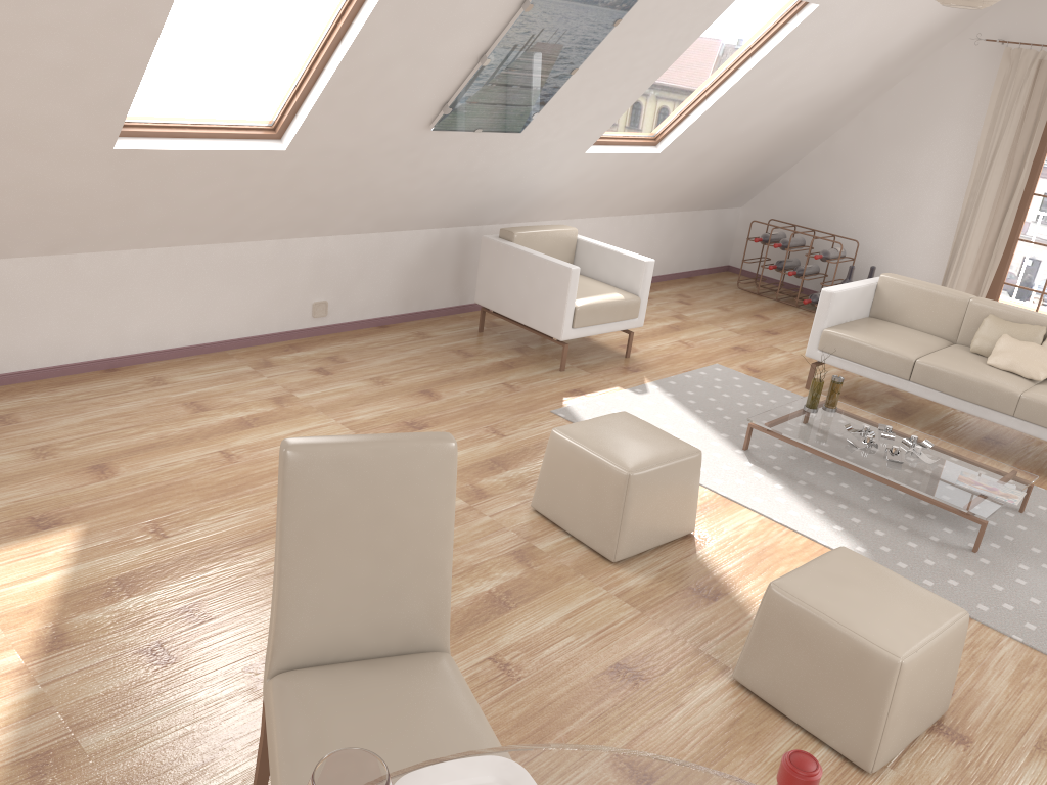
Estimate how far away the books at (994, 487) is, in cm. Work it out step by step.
Opposite edges: (957, 477), (1022, 498)
True size ≈ 30.9 cm
Apparent size = √((1022 − 957)² + (498 − 477)²) = 68 px
Focal length ≈ 910 px
Distance from the camera = focal length × true size ÷ apparent size = 910 × 30.9 ÷ 68 = 413.5 cm
